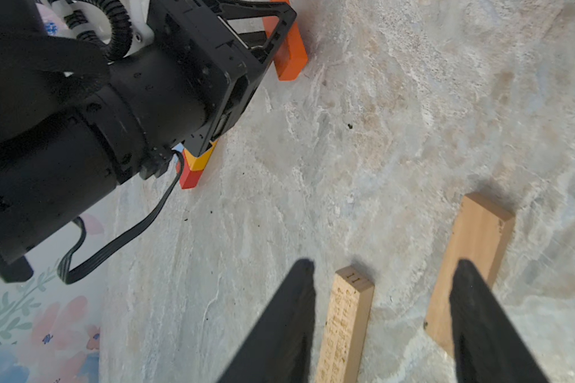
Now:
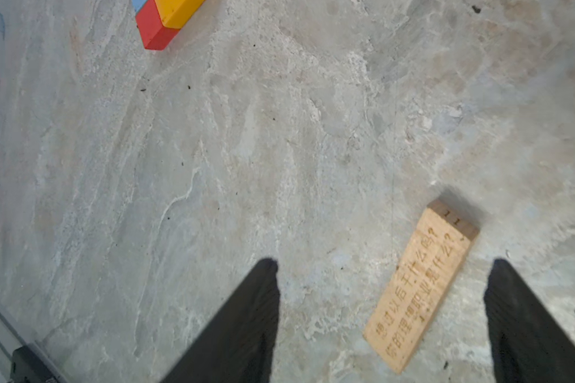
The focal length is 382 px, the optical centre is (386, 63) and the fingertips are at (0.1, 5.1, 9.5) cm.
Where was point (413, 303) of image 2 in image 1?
[337, 349]
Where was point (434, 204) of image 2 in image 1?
[342, 270]
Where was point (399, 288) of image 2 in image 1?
[329, 339]
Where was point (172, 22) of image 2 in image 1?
[197, 167]
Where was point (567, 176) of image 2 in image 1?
[411, 233]
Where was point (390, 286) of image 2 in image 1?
[324, 339]
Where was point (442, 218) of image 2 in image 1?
[344, 279]
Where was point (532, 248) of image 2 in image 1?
[402, 291]
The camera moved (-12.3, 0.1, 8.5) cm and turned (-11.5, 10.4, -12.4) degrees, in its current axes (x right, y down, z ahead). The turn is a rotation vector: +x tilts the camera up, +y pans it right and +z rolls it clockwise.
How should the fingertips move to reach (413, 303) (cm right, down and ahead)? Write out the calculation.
Same point in image 1: (337, 349)
Lens distortion: small
With the camera's turn undone = (337, 349) rotated by (11.5, -10.4, 12.4) degrees = (225, 233)
Disparity in x = 225 − 413 = -188 px
Pixels from centre = 225 − 386 = -161 px
Depth = (focal length × move right − pixels from centre × move ahead) / disparity = (382 × (-12.3) − (-161) × 8.5) / (-188) = (-4698.6 − (-1368.5)) / (-188) = -3330.1 / (-188) = 17.7 cm
Right of the camera ≈ 1.3 cm
Down from the camera ≈ 10.4 cm
Offset = (right, down, depth) − fingertips = (1.3, 10.4, 17.7) − (0.1, 5.1, 9.5) = (1.2, 5.3, 8.2) cm
If I closed now, would that point be between the fingertips? no
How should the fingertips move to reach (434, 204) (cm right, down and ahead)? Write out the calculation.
Same point in image 1: (342, 270)
Lens distortion: small
With the camera's turn undone = (342, 270) rotated by (11.5, -10.4, 12.4) degrees = (242, 166)
Disparity in x = 242 − 434 = -192 px
Pixels from centre = 242 − 386 = -144 px
Depth = (focal length × move right − pixels from centre × move ahead) / disparity = (382 × (-12.3) − (-144) × 8.5) / (-192) = (-4698.6 − (-1224)) / (-192) = -3474.6 / (-192) = 18.1 cm
Right of the camera ≈ 2.3 cm
Down from the camera ≈ 6.3 cm
Offset = (right, down, depth) − fingertips = (2.3, 6.3, 18.1) − (0.1, 5.1, 9.5) = (2.2, 1.2, 8.6) cm
If I closed now, would that point be between the fingertips? no
